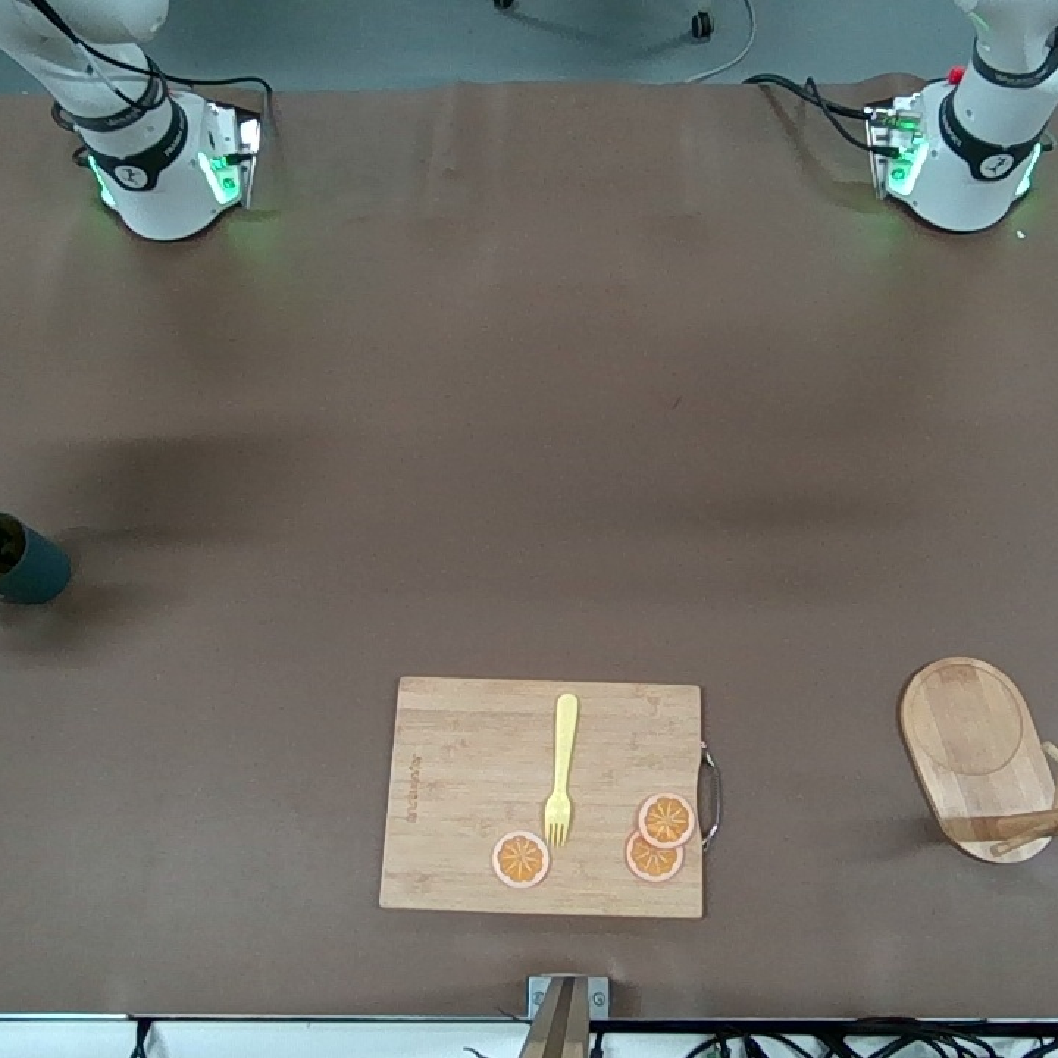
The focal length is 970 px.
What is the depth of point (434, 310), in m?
1.247
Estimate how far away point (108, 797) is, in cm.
103.9
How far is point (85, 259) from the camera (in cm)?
128.2
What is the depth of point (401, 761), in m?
1.034
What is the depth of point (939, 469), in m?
1.157
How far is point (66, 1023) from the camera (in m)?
0.966
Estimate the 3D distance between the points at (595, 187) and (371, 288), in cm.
33.1
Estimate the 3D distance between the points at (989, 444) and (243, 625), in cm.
90.7
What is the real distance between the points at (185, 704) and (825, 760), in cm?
70.2
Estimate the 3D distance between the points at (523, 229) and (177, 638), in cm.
67.3
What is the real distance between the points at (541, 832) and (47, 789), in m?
0.536
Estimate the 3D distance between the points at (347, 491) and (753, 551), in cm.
48.6
